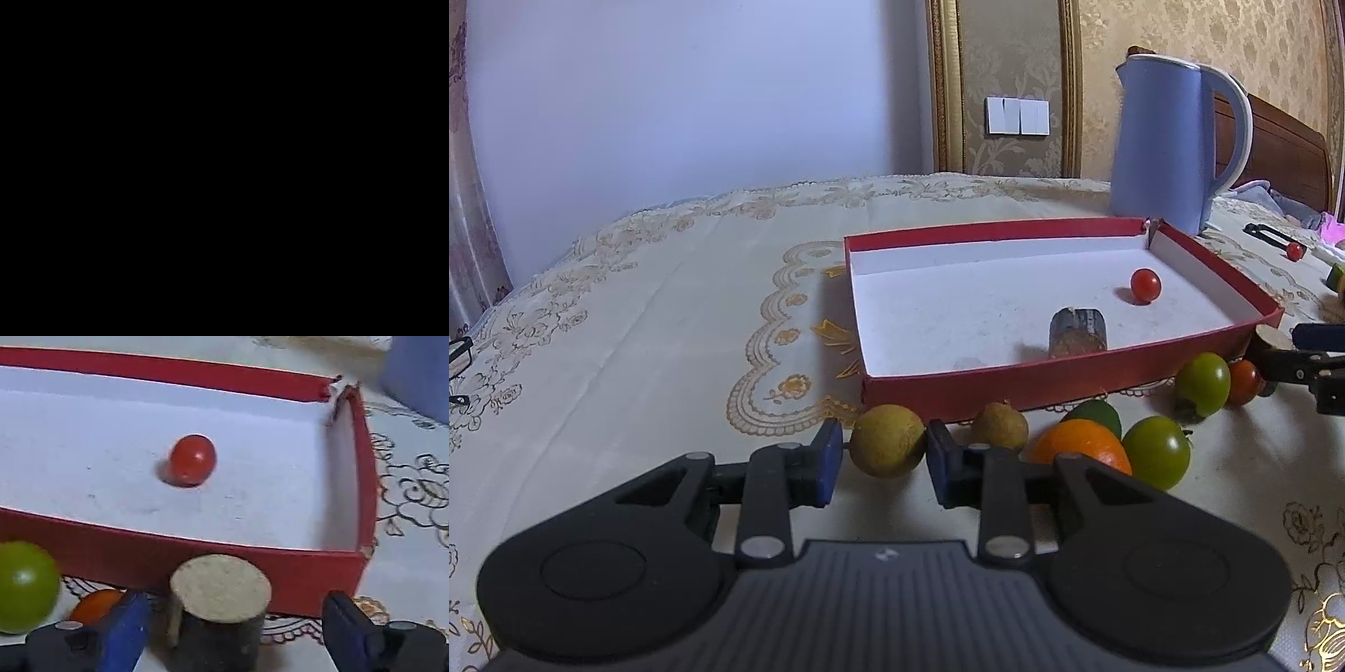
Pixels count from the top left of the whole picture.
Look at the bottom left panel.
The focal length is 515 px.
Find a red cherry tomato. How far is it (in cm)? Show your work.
Pixel: (191, 461)
Opposite edges: (192, 435), (192, 485)
Apparent span = 485 − 435 = 50 px
True span ≈ 2.7 cm
Distance from the camera = focal length × true span / apparent span = 515 × 2.7 / 50 = 27.8 cm
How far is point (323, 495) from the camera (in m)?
0.284
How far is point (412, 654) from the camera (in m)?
0.083
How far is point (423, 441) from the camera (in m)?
0.369
